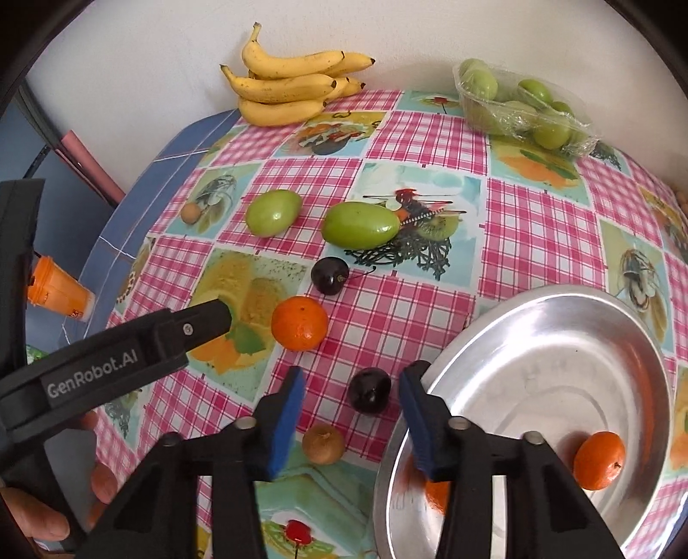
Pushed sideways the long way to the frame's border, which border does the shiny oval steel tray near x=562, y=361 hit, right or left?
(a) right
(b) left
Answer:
(b) left
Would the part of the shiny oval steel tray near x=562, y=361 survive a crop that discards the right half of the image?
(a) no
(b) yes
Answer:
(a) no
